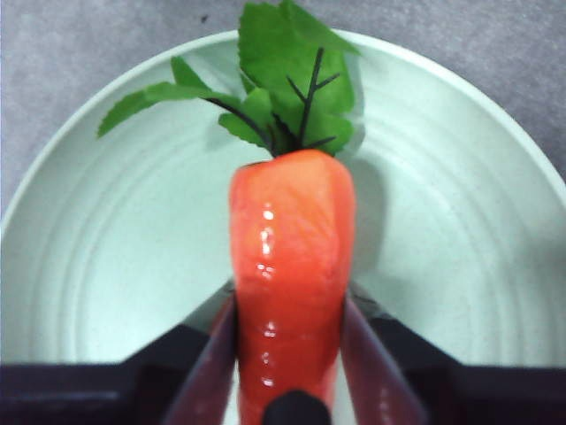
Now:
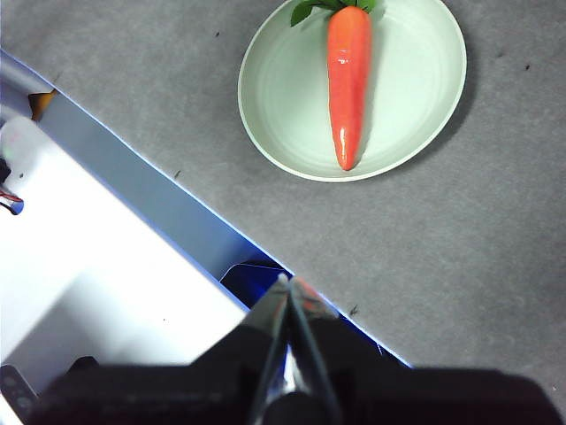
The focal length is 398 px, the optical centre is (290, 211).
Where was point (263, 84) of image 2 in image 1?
[71, 288]
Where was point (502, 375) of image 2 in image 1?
on the gripper
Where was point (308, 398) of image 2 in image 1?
on the gripper
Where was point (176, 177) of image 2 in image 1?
out of view
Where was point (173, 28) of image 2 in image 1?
out of view
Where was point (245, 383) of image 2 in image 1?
on the gripper
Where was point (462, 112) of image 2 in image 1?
out of view
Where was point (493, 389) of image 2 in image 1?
on the gripper
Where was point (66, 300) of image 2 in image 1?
out of view
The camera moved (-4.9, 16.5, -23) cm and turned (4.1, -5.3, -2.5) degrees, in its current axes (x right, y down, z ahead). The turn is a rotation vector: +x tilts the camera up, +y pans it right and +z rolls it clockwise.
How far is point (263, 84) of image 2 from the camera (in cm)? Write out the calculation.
Match in image 1: (71, 288)
Lens distortion: small
Without the rotation = (71, 288) rotated by (-4.1, 5.3, 2.5) degrees = (110, 305)
Disparity in y = 305 - 84 = 221 px
Pixels from centre = 305 - 211 = 94 px
Depth = (focal length · move down - pixels from centre · move ahead) / disparity = (398 · 16.5 - 94 · (-23)) / 221 = (6567 - (-2162)) / 221 = 8729 / 221 = 39.5 cm
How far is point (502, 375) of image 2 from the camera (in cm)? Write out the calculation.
Match in image 1: it moves with the camera, so can't triangulate
Depth ≈ 5.8 cm
